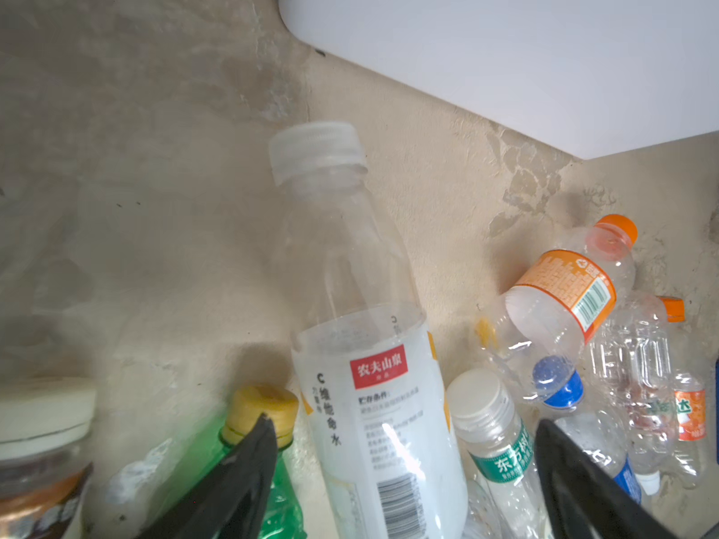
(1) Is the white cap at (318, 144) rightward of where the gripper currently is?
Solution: Nope
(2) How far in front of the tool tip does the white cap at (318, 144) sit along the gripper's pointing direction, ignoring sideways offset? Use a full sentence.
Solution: Moving straight along its axis, the tool tip reaches the level of the white cap at (318, 144) after 0.07 meters.
